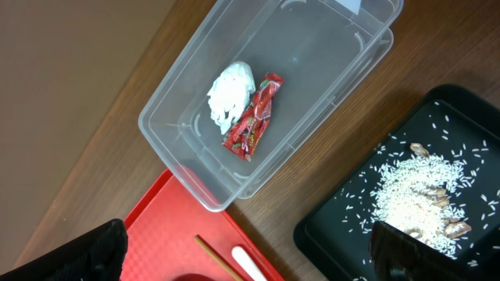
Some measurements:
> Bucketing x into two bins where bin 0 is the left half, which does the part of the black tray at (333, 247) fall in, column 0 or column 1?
Column 1
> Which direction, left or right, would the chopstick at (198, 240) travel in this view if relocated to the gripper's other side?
Right
